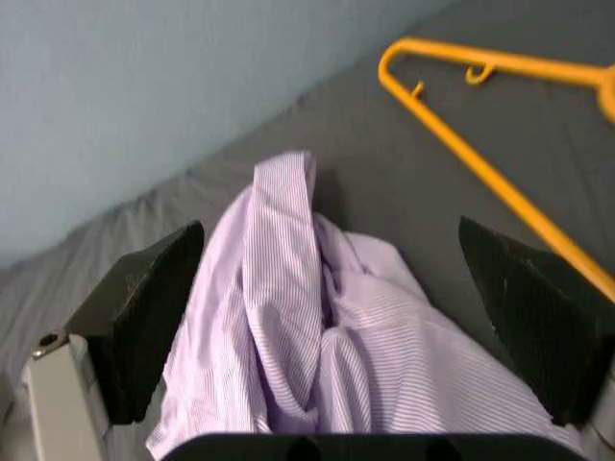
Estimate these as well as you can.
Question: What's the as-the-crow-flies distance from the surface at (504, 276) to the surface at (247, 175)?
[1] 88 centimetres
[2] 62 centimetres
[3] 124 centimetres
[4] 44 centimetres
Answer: [4]

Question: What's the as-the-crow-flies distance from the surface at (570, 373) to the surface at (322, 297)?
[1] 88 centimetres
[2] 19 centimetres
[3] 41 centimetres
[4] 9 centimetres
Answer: [2]

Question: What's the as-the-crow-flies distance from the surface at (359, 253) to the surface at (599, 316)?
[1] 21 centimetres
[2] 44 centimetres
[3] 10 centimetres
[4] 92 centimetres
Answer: [1]

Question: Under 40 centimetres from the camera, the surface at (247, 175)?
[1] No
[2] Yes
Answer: [1]

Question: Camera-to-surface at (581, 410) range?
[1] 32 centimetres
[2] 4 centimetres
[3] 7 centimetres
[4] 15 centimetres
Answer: [3]

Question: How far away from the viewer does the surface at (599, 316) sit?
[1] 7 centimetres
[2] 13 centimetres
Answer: [1]

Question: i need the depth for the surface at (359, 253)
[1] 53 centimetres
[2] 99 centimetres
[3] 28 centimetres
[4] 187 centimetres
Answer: [3]

